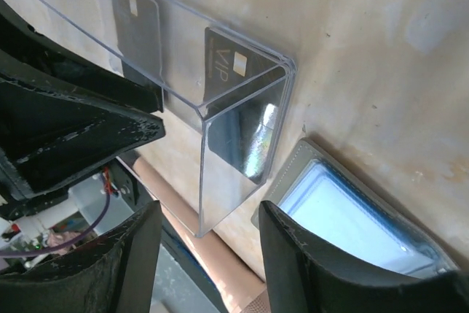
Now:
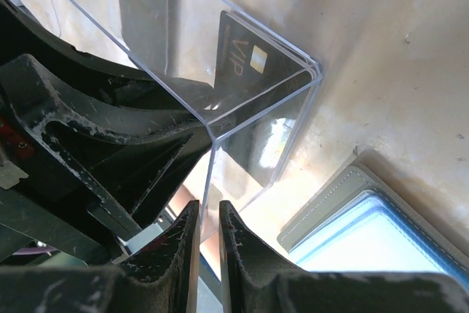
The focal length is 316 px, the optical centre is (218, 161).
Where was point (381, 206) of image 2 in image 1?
[325, 171]
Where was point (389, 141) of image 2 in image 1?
[327, 117]
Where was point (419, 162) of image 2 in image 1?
[349, 132]
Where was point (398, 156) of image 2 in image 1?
[335, 129]
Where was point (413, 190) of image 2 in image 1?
[349, 156]
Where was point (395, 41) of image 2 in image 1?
[321, 35]
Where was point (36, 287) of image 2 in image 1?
on the gripper
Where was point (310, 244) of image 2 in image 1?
hidden
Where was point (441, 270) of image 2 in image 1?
[373, 219]
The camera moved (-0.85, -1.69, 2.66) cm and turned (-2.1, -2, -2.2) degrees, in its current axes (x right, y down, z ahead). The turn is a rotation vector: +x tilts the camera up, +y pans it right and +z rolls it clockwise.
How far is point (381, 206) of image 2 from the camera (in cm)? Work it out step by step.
Same point in image 1: (325, 171)
Lens distortion: small
Corrected for the turn = (325, 171) rotated by (2.1, 2, 2.2) degrees = (337, 164)
Parallax in x = 337 - 381 = -44 px
Pixels from centre = 337 - 218 = 119 px
Depth = (focal length * move right - pixels from centre * move ahead) / parallax = (316 * (-0.85) - 119 * 2.66) / (-44) = (-268.6 - 316.54) / (-44) = -585.14 / (-44) = 13.3 cm
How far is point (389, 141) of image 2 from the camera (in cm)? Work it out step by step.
Same point in image 1: (327, 117)
Lens distortion: small
Corrected for the turn = (327, 117) rotated by (2.1, 2, 2.2) degrees = (342, 109)
Parallax in x = 342 - 389 = -47 px
Pixels from centre = 342 - 218 = 124 px
Depth = (focal length * move right - pixels from centre * move ahead) / parallax = (316 * (-0.85) - 124 * 2.66) / (-47) = (-268.6 - 329.84) / (-47) = -598.44 / (-47) = 12.7 cm
